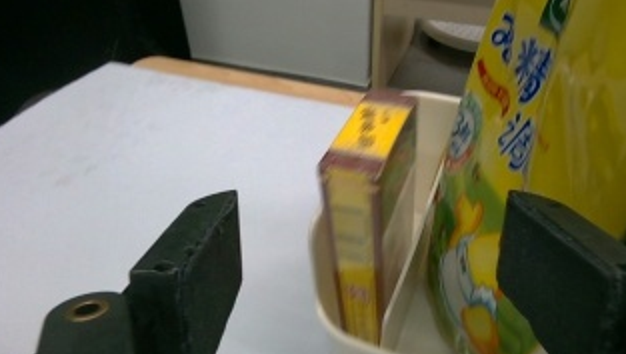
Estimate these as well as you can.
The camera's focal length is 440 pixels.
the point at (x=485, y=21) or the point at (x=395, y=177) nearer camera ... point at (x=395, y=177)
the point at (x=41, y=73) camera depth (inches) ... 55.6
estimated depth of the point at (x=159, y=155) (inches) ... 14.7
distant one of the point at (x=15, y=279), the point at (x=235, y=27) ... point at (x=235, y=27)
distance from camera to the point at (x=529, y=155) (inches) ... 5.9
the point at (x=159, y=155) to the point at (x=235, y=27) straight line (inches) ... 50.6
